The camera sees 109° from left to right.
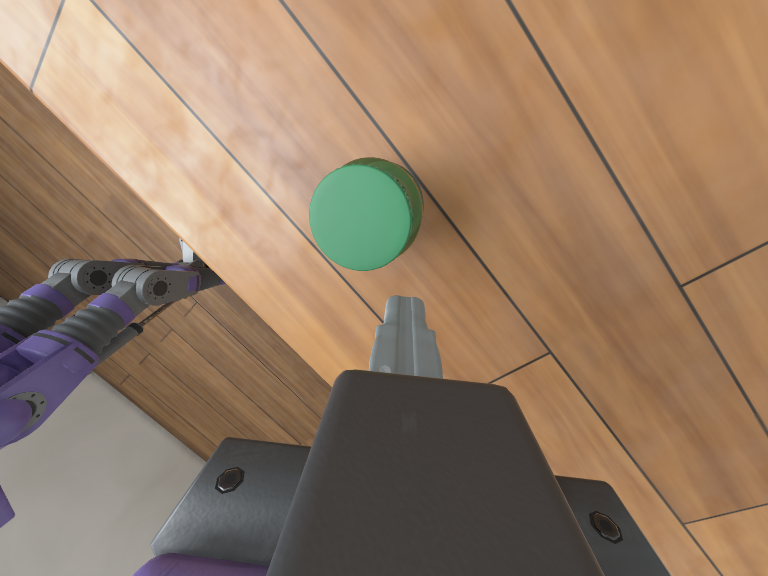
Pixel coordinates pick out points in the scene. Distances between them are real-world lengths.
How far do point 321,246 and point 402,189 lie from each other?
0.052 meters

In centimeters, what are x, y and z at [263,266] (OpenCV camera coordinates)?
(-10.9, -2.0, 25.2)

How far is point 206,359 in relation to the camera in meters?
1.379

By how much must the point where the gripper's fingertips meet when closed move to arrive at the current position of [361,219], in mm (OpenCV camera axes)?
(-24, -48, -25)

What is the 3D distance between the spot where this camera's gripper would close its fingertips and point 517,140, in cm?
13.8

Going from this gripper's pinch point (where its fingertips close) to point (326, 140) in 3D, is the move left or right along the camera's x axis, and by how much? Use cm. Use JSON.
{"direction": "left", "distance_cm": 5.5}

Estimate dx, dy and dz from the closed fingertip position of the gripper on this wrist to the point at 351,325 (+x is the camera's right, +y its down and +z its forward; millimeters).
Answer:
(-43, 23, 93)

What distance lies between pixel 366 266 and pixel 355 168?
49 mm

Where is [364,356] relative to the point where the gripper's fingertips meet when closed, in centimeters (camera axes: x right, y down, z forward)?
(-3.2, 5.4, 10.4)

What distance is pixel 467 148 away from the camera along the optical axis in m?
0.193

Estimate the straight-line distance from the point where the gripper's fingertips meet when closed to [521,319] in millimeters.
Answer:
123

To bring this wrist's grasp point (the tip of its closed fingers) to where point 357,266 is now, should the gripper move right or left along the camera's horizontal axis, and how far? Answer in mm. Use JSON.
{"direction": "left", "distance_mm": 27}

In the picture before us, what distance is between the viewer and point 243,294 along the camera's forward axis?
0.266 m

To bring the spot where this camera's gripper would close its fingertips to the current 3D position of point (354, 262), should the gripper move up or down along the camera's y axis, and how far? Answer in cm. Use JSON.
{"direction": "up", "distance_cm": 2.7}

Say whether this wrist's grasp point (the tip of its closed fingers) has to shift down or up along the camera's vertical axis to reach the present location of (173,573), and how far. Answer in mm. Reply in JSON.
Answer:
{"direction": "down", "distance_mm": 27}

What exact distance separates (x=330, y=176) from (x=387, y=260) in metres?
0.051

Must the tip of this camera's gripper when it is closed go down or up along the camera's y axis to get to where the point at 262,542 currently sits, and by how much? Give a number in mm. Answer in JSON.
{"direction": "down", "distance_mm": 27}

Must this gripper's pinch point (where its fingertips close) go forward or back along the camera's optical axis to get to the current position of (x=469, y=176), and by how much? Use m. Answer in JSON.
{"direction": "forward", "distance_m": 0.032}

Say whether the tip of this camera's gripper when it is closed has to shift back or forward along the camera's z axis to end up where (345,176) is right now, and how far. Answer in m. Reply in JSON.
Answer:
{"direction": "back", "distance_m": 0.032}

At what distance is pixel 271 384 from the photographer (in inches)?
54.15
